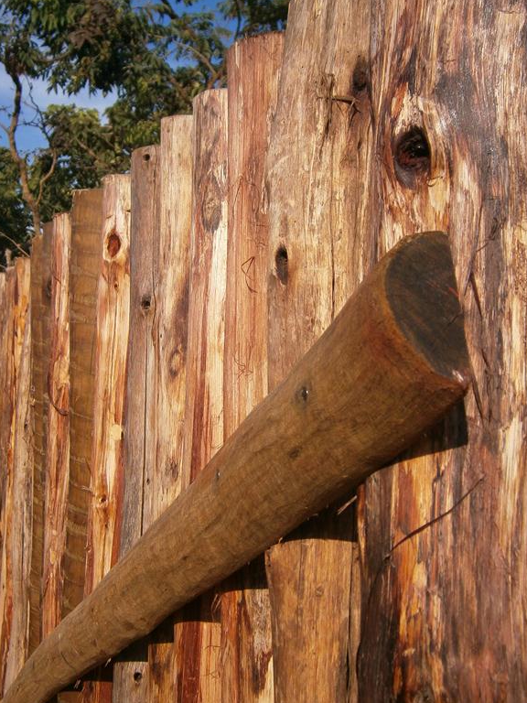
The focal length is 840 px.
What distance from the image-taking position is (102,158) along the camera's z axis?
11.0 metres

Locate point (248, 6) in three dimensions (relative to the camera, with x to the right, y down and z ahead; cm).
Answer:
(-20, -466, 1118)

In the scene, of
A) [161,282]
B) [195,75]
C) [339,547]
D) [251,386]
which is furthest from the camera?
[195,75]

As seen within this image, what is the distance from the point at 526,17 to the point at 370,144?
13.6 inches

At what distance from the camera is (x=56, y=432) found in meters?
2.75

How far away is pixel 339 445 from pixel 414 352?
21 centimetres

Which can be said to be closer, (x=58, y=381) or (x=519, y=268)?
(x=519, y=268)

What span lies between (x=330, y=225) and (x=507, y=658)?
0.78m

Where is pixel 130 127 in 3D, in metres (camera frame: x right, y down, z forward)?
(-1.73, -2.90, 10.76)

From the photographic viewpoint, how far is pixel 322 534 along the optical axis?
1.49m

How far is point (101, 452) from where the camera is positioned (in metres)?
2.42

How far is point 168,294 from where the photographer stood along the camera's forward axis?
2.13m

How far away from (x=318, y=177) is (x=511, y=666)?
88cm

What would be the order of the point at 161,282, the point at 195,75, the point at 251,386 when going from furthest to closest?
the point at 195,75 → the point at 161,282 → the point at 251,386

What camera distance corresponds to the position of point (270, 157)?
1649 millimetres

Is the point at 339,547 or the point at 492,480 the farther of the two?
the point at 339,547

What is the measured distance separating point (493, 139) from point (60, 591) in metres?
1.95

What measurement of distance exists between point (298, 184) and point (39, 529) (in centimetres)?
181

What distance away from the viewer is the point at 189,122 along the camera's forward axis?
2.11m

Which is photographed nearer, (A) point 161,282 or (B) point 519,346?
(B) point 519,346

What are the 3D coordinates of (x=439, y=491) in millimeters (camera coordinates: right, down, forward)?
(256, 203, 1240)

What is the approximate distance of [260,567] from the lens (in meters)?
1.68

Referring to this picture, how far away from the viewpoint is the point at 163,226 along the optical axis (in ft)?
7.01
